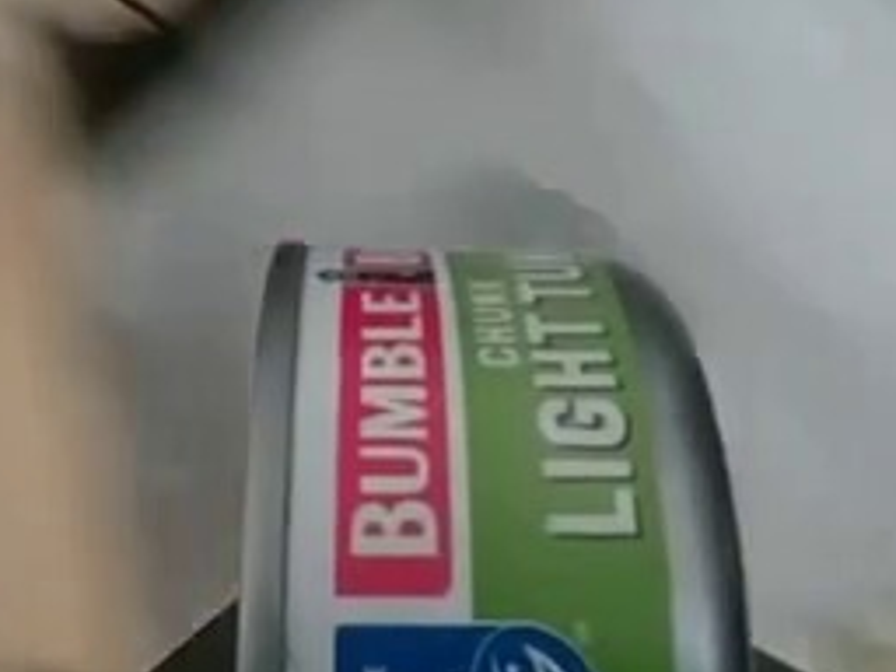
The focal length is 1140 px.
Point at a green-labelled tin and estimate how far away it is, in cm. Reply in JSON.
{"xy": [505, 603], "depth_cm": 7.5}
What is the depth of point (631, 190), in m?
0.452
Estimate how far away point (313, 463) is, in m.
0.080
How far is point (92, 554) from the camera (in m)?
0.349
